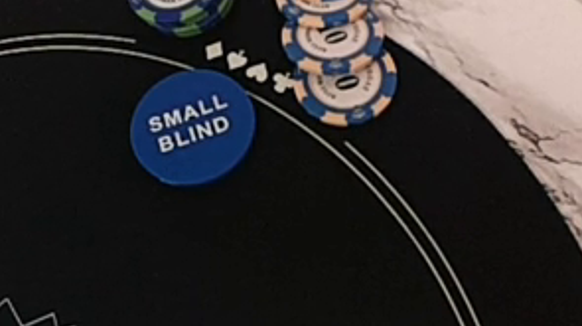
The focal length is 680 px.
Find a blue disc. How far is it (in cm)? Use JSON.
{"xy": [194, 127], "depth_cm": 25.8}
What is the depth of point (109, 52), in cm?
28.1
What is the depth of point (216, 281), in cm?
24.1
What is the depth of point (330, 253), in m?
0.238
